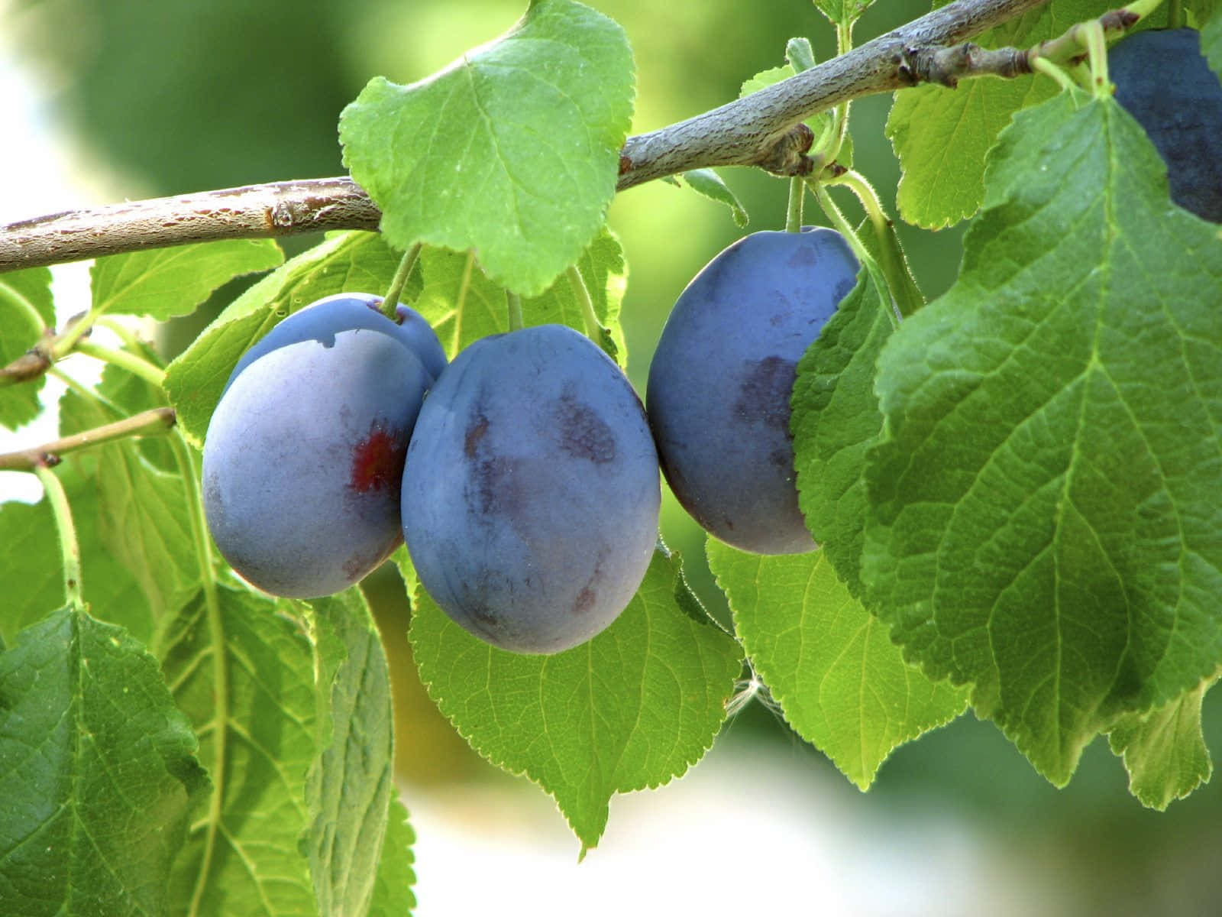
Please identify which of the green stem located at x=853, y=244 and the spot at pixel x=1178, y=405 is nearest the camera.
a. the spot at pixel x=1178, y=405
b. the green stem located at x=853, y=244
=> a
I want to know how far the green leaf located at x=838, y=425 is from the camera.
a. 26.0 centimetres
b. 98.4 centimetres
c. 40.6 centimetres
d. 63.2 centimetres
=> a
How far away from the viewer does the spot at pixel x=1123, y=646 sit?
a. 12.6 centimetres
b. 23.7 centimetres
c. 6.7 centimetres
d. 3.6 centimetres
=> b
